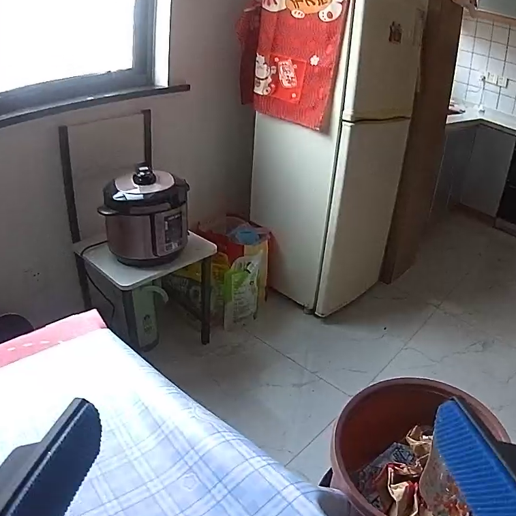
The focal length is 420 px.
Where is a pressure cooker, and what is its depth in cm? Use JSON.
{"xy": [142, 207], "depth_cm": 116.3}
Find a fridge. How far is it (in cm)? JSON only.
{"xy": [324, 189], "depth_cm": 154.1}
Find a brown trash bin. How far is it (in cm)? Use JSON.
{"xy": [384, 410], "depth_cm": 57.9}
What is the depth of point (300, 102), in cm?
144.2
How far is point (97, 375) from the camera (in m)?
0.509
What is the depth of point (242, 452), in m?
0.404
